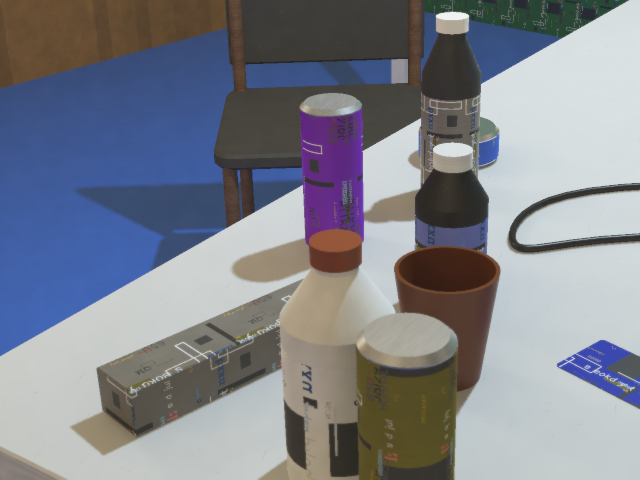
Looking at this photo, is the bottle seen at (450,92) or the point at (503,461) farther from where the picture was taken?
bottle seen at (450,92)

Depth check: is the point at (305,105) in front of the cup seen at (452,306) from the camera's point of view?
no

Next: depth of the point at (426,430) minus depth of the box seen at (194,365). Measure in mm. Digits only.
-170

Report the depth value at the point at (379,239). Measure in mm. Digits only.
973

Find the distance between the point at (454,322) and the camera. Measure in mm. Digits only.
713

